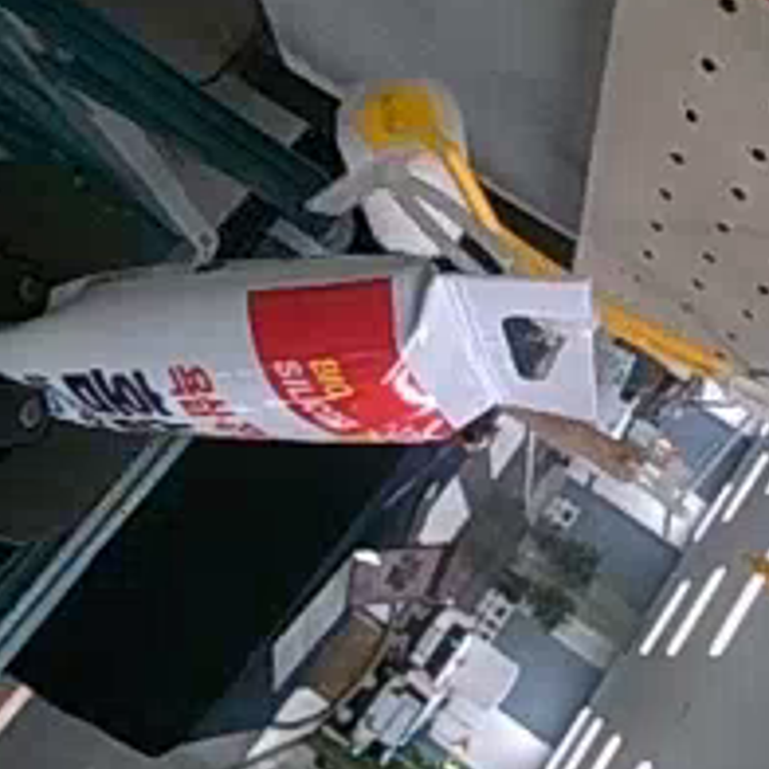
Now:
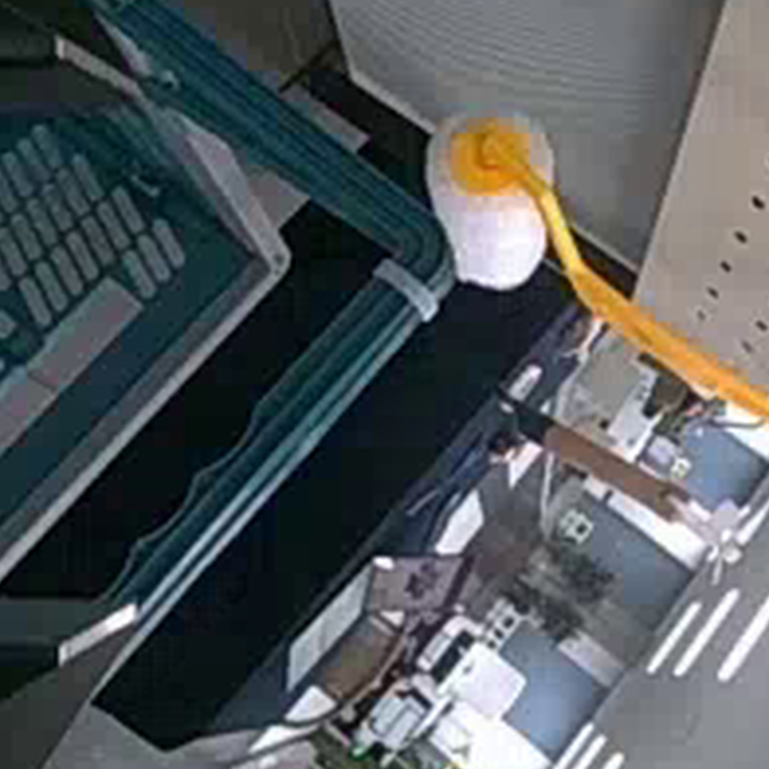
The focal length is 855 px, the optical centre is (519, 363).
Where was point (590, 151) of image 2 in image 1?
[520, 121]
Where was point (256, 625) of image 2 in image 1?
[239, 627]
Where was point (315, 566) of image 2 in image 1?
[294, 565]
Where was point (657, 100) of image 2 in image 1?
[576, 64]
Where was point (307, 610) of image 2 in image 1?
[288, 608]
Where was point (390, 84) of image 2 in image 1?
[320, 65]
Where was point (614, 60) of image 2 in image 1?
[531, 27]
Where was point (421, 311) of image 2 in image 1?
moved
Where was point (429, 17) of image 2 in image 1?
out of view
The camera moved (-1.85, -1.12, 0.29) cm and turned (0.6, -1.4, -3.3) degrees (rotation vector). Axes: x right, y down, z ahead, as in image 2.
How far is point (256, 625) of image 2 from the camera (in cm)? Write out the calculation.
Match in image 1: (239, 627)
Lens distortion: small
With the camera's turn undone = (239, 627) rotated by (-0.6, 1.4, 3.3) degrees = (246, 619)
Parallax in x = 246 - 256 = -10 px
Pixels from centre = 246 - 519 = -273 px
Depth = (focal length * move right - pixels from centre * move ahead) / parallax = (855 * (-1.85) - (-273) * 0.29) / (-10) = (-1581.75 - (-79.17)) / (-10) = -1502.58 / (-10) = 150.3 cm
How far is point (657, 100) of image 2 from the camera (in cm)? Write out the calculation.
Match in image 1: (576, 64)
Lens distortion: small
With the camera's turn undone = (576, 64) rotated by (-0.6, 1.4, 3.3) degrees = (614, 78)
Parallax in x = 614 - 657 = -43 px
Pixels from centre = 614 - 519 = 95 px
Depth = (focal length * move right - pixels from centre * move ahead) / parallax = (855 * (-1.85) - 95 * 0.29) / (-43) = (-1581.75 - 27.55) / (-43) = -1609.3 / (-43) = 37.4 cm
